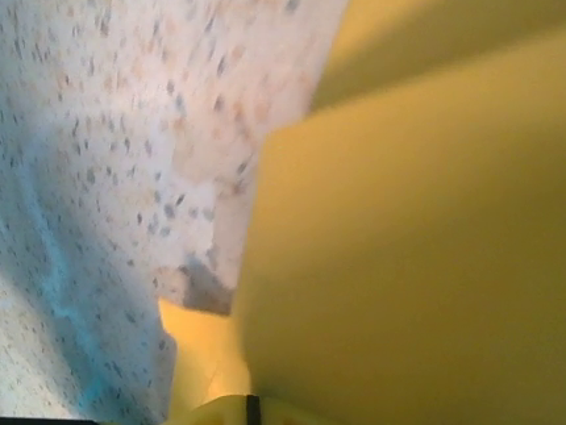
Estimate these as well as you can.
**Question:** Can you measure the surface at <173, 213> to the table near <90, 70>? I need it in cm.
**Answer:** About 3.3 cm, straight-line.

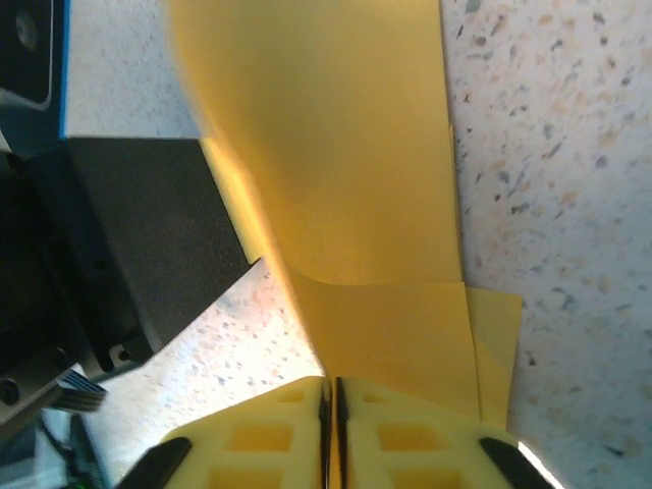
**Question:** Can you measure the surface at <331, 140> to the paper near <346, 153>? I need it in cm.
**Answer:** About 0.7 cm, straight-line.

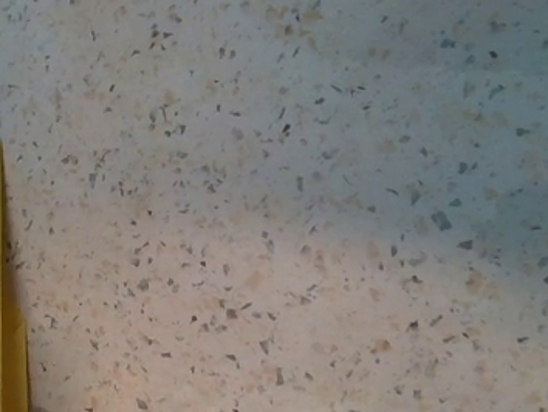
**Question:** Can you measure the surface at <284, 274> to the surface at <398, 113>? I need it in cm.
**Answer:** About 4.8 cm, straight-line.

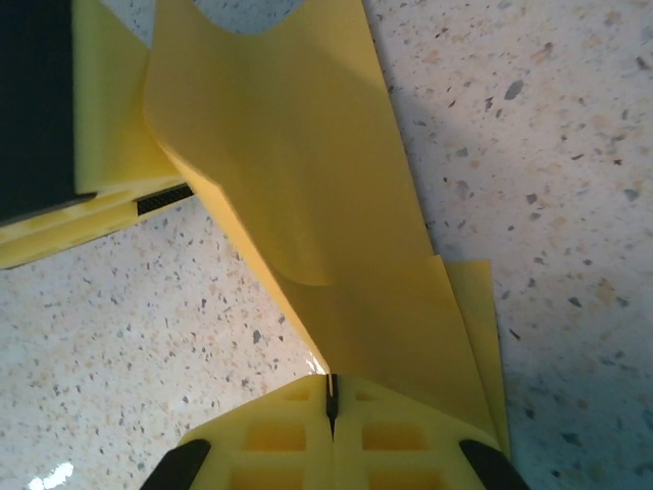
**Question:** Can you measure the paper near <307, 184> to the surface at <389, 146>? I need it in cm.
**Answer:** About 2.6 cm, straight-line.

